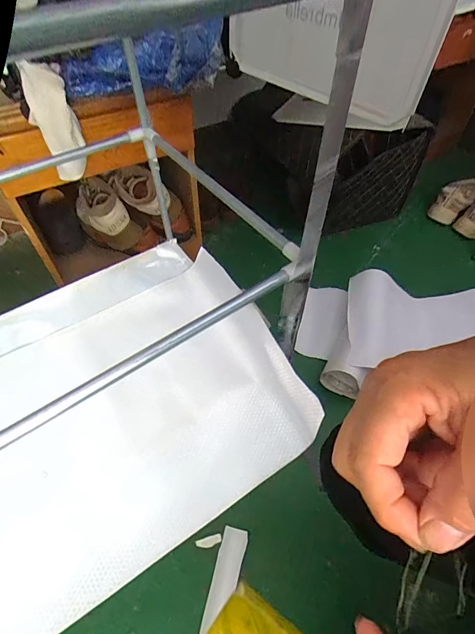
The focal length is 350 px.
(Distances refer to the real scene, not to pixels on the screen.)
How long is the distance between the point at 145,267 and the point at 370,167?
0.79 meters

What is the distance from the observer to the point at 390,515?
16.1 centimetres

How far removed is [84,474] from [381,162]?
1.03 metres

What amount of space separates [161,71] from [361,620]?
65.9 cm

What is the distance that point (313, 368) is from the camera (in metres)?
0.85

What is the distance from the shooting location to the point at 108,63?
0.50 m

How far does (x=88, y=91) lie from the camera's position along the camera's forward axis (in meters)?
0.55

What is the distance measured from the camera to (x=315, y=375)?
848mm

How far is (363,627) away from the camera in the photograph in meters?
0.17

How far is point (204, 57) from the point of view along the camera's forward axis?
1.919 feet

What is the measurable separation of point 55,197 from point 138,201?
25.8 cm

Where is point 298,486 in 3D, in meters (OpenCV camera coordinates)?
(0.111, 0.309, 0.643)

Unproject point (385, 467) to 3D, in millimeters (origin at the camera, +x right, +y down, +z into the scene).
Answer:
(70, 71, 165)

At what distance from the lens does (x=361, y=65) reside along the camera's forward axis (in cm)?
38.0

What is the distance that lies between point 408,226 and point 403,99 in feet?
2.79

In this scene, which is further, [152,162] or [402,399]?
[152,162]

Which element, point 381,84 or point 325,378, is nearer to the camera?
point 381,84

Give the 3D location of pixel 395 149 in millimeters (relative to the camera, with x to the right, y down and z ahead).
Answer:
(429, -454, 954)

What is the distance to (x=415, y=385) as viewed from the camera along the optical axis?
0.17m

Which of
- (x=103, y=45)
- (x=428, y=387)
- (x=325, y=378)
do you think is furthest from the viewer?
(x=325, y=378)

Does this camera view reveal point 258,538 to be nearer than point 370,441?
No

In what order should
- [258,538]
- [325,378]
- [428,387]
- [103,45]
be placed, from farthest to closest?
[325,378]
[258,538]
[103,45]
[428,387]

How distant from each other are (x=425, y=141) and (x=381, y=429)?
1.09 m
